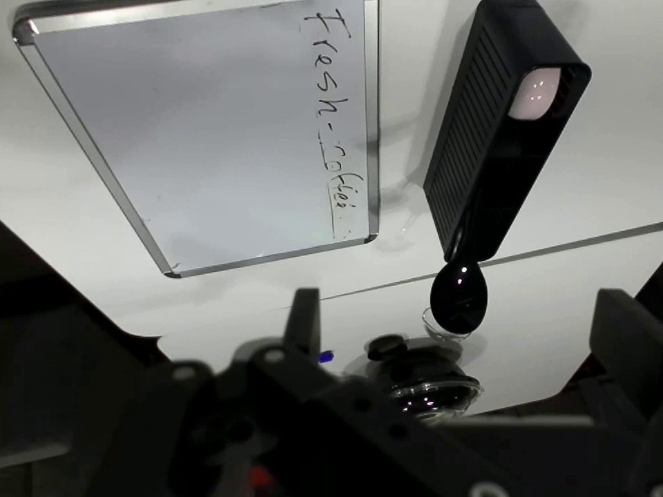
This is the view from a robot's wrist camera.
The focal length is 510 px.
Could you tell me whether the black spoon would fit into a gap 0.11 m wide?
[A] No
[B] Yes
[B]
How long is it, the black spoon?
[A] 0.075 m
[B] 0.038 m
[C] 0.019 m
[A]
